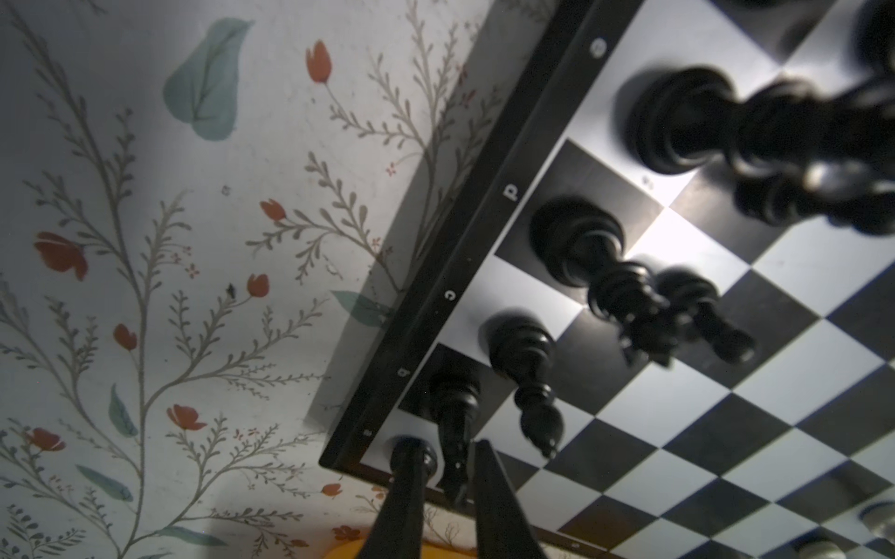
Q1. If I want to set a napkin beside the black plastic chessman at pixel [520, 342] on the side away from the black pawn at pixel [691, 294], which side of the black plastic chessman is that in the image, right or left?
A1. left

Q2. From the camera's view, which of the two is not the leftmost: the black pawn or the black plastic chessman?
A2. the black pawn

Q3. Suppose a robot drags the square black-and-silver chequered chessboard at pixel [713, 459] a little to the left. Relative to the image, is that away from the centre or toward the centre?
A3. toward the centre

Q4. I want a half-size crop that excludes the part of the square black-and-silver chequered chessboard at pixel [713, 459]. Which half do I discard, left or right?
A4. right

